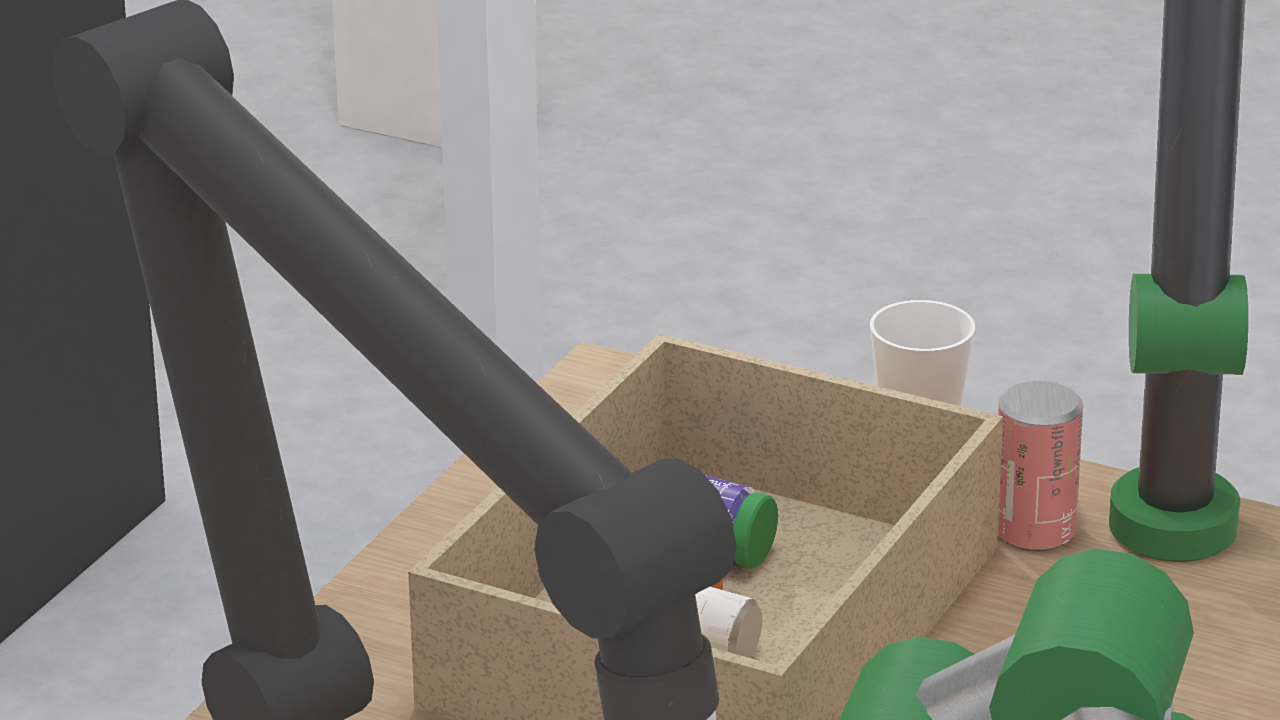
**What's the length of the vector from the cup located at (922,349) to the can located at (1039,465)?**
Approx. 0.16 meters

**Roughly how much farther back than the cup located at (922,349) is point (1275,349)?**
Approx. 2.02 meters

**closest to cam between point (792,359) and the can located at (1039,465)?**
The can located at (1039,465)

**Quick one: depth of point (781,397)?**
Approx. 3.01 meters

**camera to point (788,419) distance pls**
Approx. 3.01 meters

